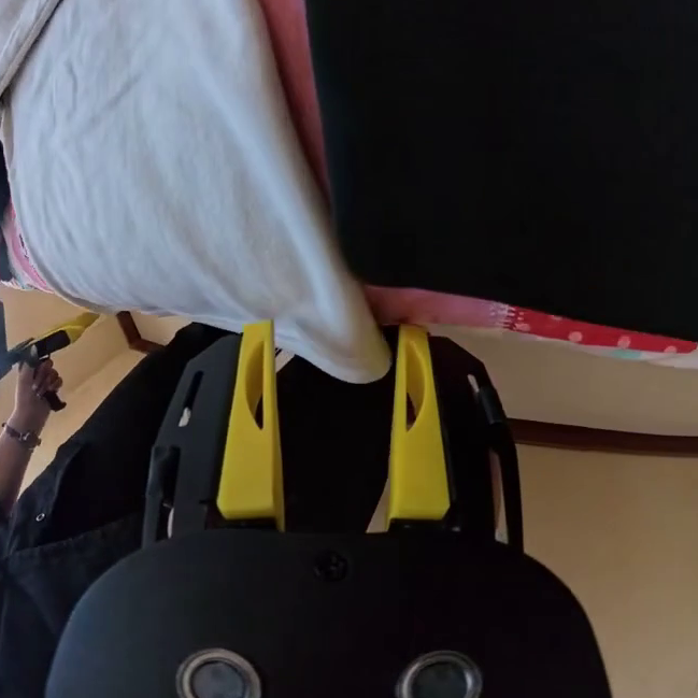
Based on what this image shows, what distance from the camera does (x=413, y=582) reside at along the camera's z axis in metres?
0.044

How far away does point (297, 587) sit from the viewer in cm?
4.2

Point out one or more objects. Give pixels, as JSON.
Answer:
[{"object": "black garment", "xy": [566, 77]}]

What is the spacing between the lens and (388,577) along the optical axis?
45 millimetres

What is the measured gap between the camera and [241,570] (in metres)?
0.044

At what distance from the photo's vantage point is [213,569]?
4.3cm

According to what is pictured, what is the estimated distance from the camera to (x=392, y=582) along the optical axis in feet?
0.145

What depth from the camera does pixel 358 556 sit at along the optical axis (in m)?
0.047

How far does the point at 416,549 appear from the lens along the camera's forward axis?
4.9cm
